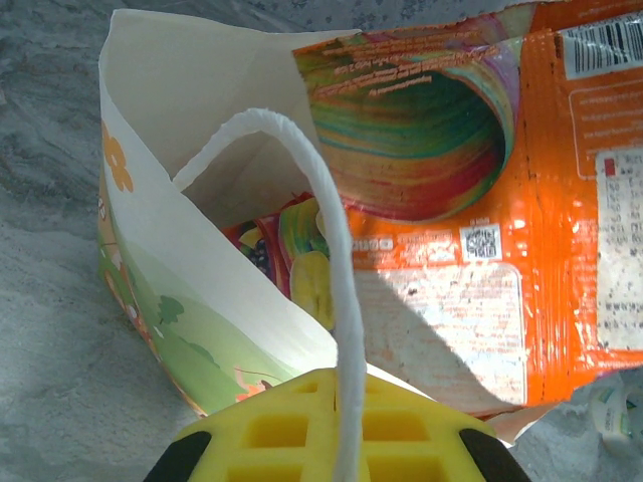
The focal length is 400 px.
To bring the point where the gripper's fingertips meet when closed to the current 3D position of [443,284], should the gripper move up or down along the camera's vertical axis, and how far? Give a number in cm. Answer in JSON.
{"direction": "up", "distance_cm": 2.1}

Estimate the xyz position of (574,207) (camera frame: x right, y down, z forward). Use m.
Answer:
(0.071, -0.010, 0.111)

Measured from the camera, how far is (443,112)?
4.79 inches

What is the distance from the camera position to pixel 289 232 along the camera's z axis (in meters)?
0.259

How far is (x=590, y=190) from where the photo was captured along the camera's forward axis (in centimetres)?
10.9

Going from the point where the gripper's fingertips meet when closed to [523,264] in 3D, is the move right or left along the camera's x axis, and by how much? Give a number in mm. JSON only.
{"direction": "right", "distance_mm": 60}

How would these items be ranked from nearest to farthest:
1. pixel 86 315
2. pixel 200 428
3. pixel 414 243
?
pixel 200 428, pixel 414 243, pixel 86 315

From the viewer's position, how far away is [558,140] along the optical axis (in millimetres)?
110

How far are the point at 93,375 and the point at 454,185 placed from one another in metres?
0.309

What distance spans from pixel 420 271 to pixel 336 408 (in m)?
0.074

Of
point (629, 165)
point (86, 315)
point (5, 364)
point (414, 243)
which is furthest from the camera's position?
point (86, 315)

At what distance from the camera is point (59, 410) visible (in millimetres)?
284

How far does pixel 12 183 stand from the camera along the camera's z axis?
0.330 m

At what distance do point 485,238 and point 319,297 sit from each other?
0.472 feet

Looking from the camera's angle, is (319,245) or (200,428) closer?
(200,428)

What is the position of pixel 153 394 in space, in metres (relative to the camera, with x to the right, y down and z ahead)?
(-0.141, 0.124, 0.318)

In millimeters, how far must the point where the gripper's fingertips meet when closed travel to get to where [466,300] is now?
61

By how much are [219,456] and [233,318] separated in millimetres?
84

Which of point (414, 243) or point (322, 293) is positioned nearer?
point (414, 243)

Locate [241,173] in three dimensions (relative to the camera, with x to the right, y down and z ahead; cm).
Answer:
(-6.1, -4.9, 28.5)

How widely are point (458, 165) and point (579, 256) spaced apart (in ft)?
0.144

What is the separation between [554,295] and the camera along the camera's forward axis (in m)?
0.119

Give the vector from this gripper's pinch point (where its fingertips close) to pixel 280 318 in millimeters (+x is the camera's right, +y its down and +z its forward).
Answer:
(-16, -10, 36)

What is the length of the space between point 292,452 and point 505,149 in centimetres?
10.0

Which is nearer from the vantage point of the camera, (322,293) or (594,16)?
(594,16)

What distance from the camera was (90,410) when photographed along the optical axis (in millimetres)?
293

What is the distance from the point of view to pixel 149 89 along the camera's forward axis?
0.153 metres
